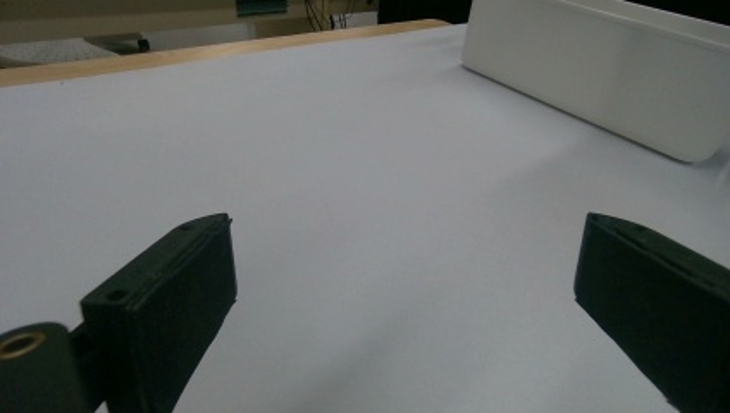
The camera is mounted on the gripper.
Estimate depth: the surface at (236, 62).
15.2 inches
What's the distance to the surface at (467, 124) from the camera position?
13.3 inches
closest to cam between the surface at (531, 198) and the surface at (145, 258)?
the surface at (145, 258)
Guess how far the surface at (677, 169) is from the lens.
12.6 inches
